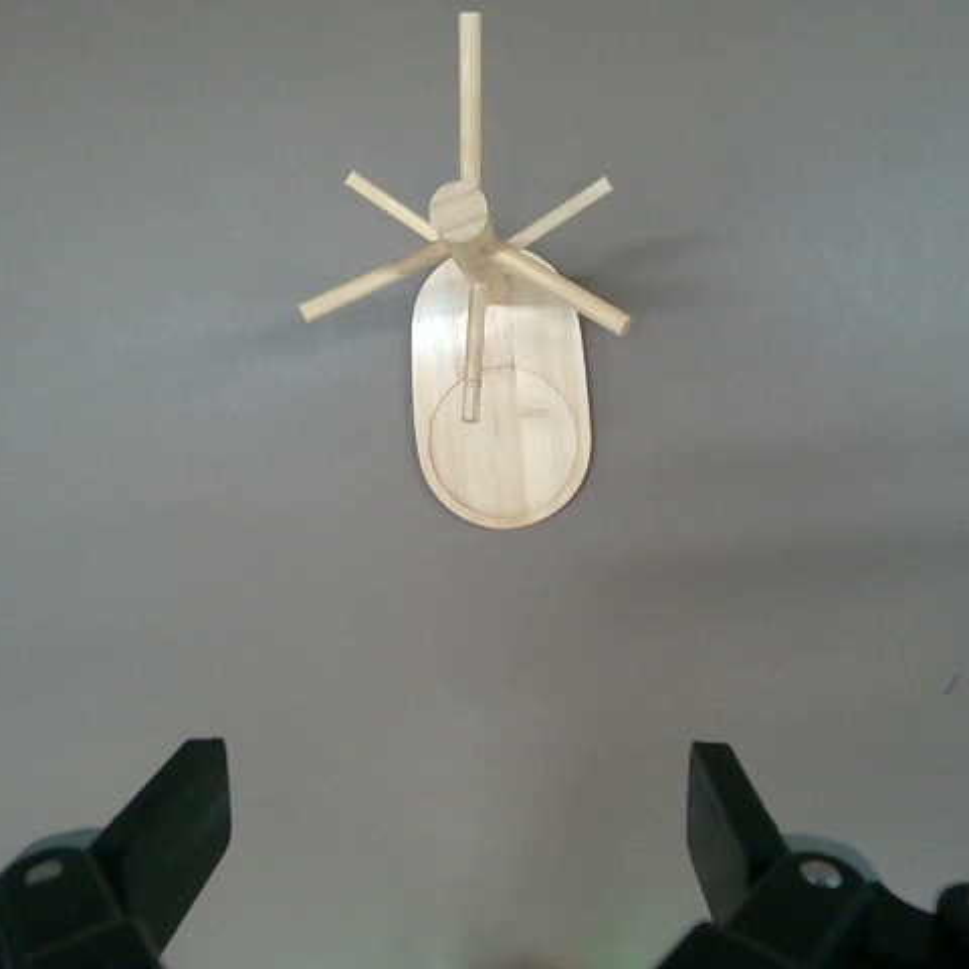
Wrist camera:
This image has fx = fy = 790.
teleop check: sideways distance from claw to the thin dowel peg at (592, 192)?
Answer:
Right: 58 millimetres.
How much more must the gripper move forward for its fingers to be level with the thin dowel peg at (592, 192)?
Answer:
292 millimetres.
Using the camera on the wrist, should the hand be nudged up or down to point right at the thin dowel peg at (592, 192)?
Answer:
Up.
